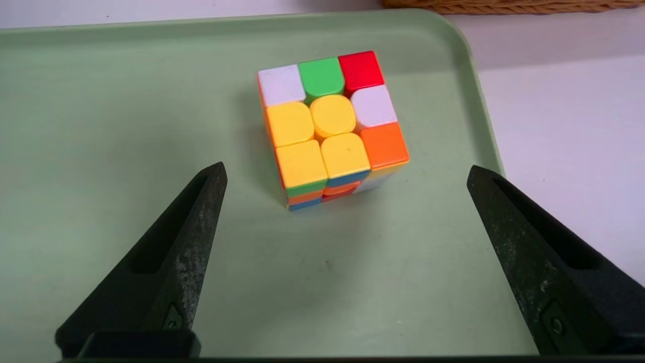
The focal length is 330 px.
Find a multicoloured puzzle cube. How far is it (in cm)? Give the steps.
Position in the image: (334, 135)
Endpoints: (270, 142), (393, 108)
Size in pixels = sqrt((393 - 270)^2 + (142 - 108)^2) = 128 px
Actual size ≈ 5.6 cm
Depth = focal length * actual size / size in pixels = 330 * 5.6 / 128 = 14.4 cm
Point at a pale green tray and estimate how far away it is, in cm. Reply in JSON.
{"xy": [361, 275], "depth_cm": 18.1}
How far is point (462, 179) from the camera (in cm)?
20.1
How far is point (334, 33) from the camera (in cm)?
21.5
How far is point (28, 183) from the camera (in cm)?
17.5
